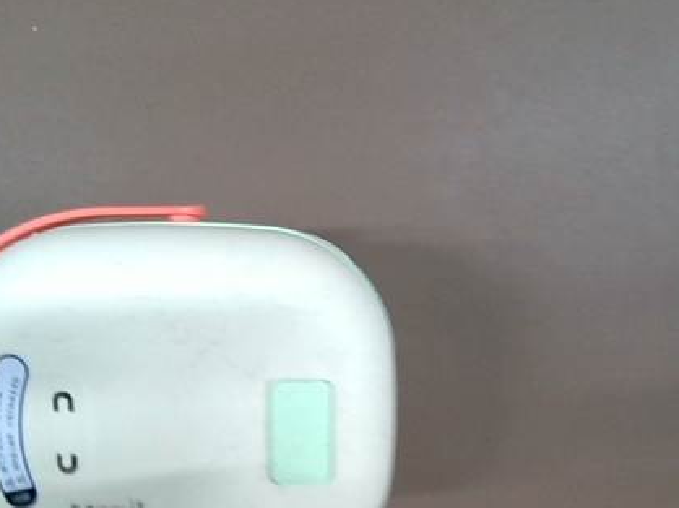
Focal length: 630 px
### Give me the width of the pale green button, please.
The breadth of the pale green button is about 0.027 metres.

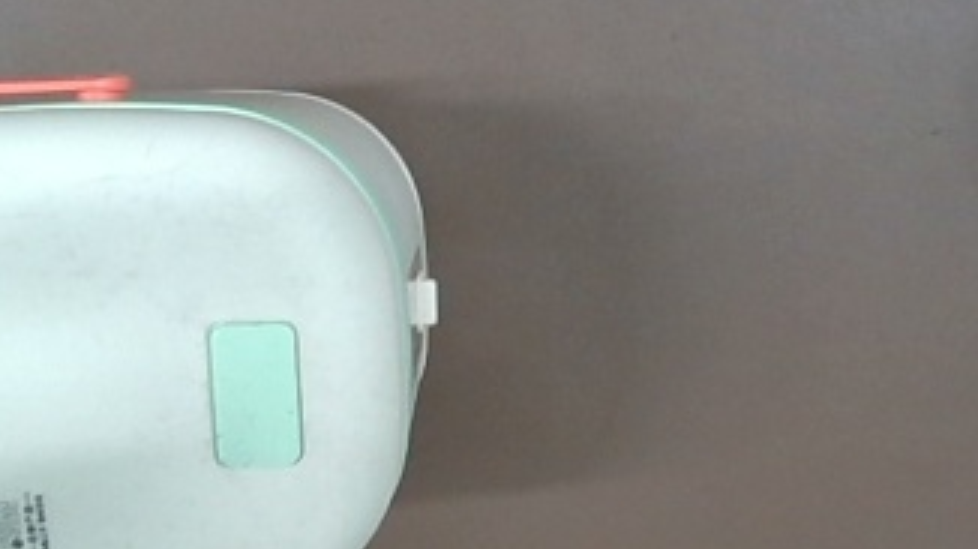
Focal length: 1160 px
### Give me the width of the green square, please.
The breadth of the green square is about 0.026 metres.

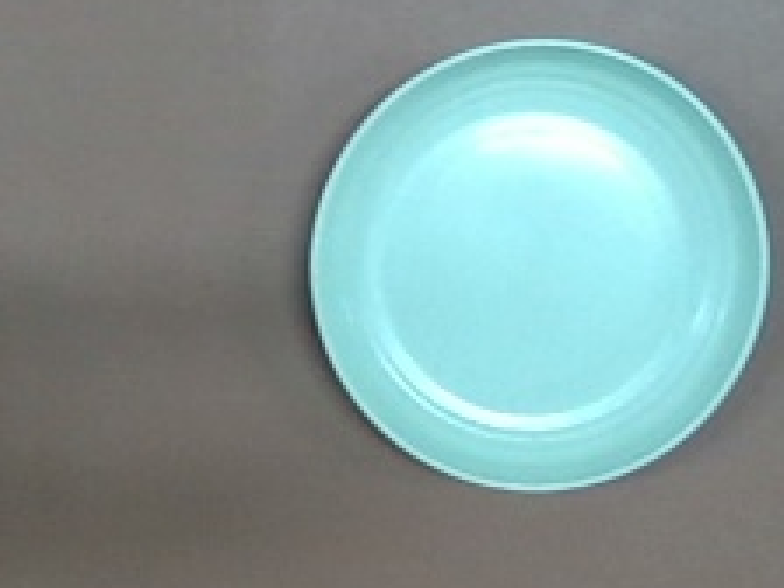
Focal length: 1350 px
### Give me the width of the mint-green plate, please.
The breadth of the mint-green plate is about 0.201 metres.

